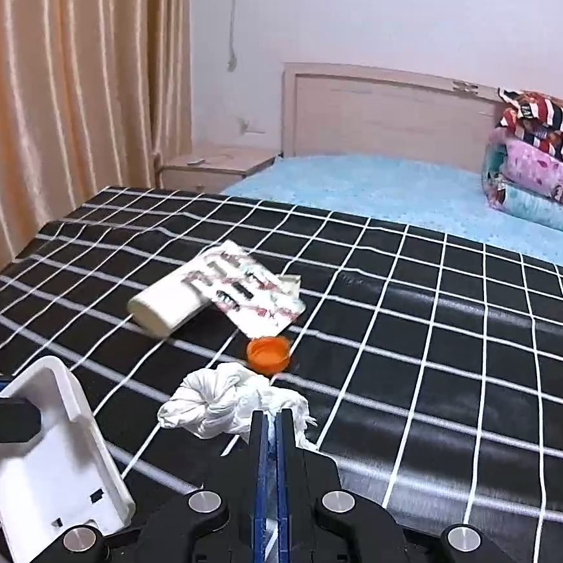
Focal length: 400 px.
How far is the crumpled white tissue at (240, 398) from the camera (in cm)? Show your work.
Physical span ≈ 2.3 cm
Opposite edges: (237, 435), (243, 365)
Span in pixels = √((243 - 237)² + (435 - 365)²) = 70 px
Depth = focal length · physical span / span in pixels = 400 · 2.3 / 70 = 13.1 cm
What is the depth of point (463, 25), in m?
1.24
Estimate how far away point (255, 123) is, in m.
1.99
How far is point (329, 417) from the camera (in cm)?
24.6
